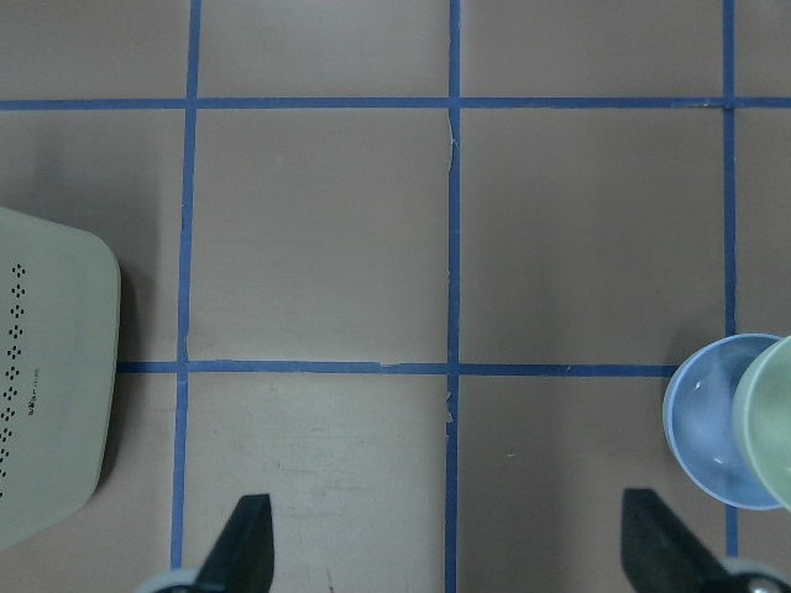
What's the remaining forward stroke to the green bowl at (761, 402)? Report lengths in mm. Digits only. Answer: 286
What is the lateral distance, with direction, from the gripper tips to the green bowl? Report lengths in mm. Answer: right 270
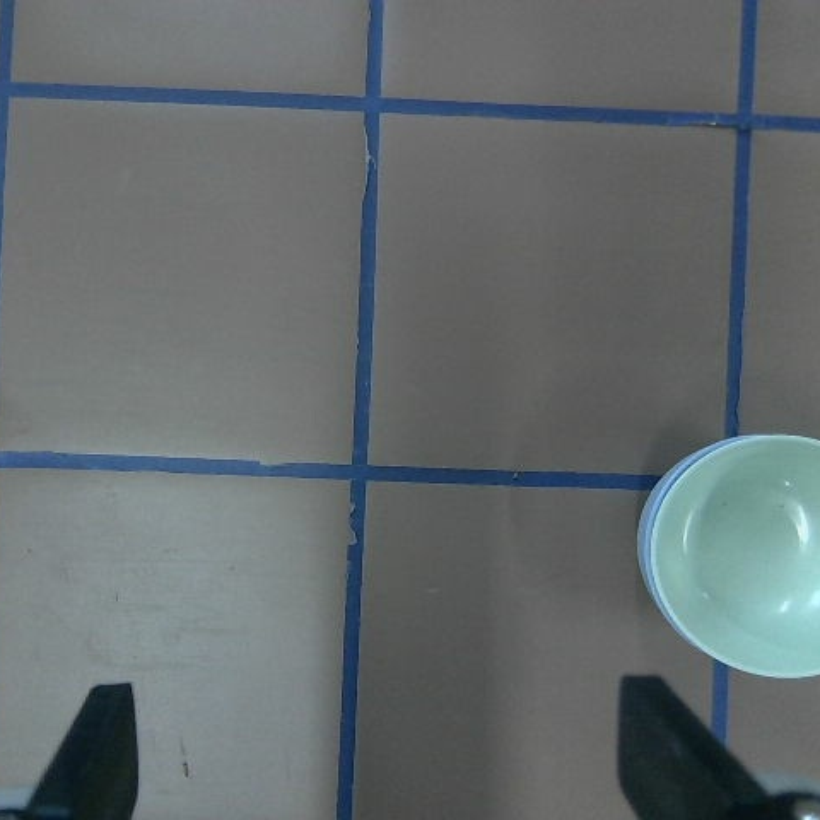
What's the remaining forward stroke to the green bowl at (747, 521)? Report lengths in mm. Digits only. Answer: 341
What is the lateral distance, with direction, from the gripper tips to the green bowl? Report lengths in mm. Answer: right 262
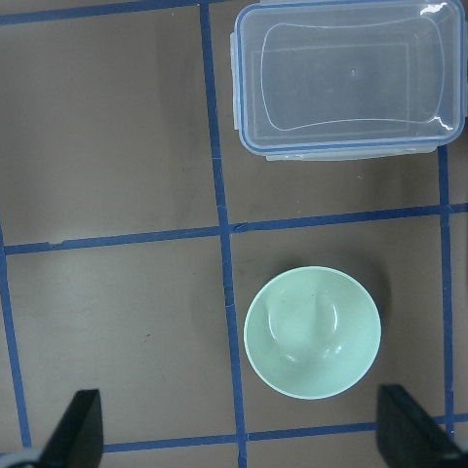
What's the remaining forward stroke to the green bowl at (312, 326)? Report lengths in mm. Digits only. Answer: 332
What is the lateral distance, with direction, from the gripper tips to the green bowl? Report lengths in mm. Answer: right 107
